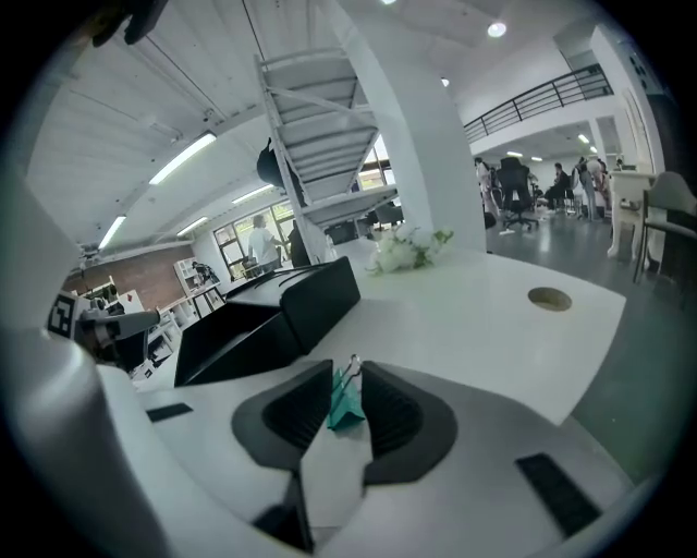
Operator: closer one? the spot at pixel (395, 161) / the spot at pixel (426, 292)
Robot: The spot at pixel (426, 292)
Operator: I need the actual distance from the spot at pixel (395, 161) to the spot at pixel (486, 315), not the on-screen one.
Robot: 648 mm
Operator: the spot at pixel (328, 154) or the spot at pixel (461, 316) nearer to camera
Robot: The spot at pixel (461, 316)
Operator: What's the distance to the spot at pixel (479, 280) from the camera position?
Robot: 225 mm
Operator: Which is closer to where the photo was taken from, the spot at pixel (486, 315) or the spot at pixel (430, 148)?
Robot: The spot at pixel (486, 315)
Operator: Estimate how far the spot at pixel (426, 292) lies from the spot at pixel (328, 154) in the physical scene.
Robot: 1230 mm
